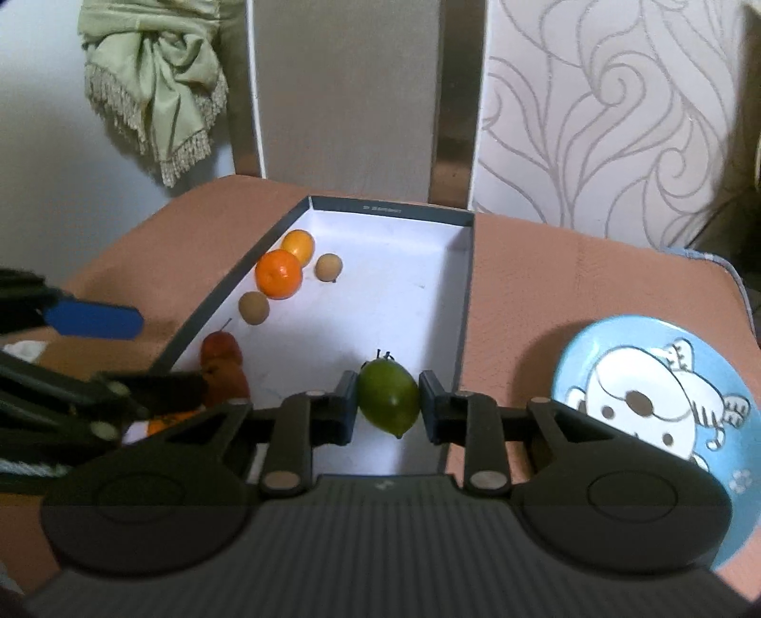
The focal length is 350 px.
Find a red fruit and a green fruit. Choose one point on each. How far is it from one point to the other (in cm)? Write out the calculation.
Red fruit: pixel (220, 344), depth: about 21.0 cm
Green fruit: pixel (386, 389), depth: about 13.4 cm
Gap across the image: about 10.7 cm
Depth gap = 21.0 - 13.4 = 7.6 cm
Straight-line distance = sqrt(gap across the image^2 + depth gap^2) = sqrt(10.7^2 + 7.6^2) = 13.1 cm
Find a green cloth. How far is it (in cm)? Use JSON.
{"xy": [154, 76], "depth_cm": 35.0}
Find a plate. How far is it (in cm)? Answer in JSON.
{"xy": [643, 376], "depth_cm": 21.3}
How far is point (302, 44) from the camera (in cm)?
39.4
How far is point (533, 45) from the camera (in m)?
0.36
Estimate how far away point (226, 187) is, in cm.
48.9
